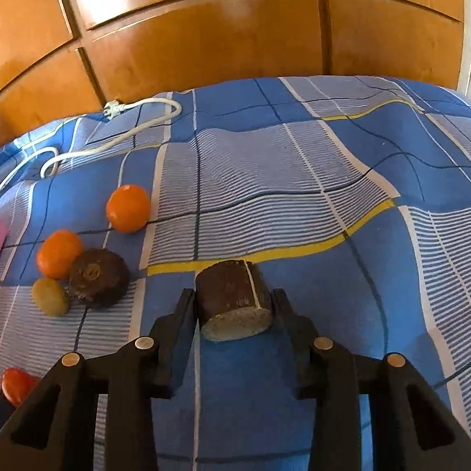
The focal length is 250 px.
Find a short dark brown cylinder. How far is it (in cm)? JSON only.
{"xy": [233, 298], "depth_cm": 10.3}
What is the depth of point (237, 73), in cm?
35.8
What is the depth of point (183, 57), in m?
0.326
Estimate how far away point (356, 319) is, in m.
0.110
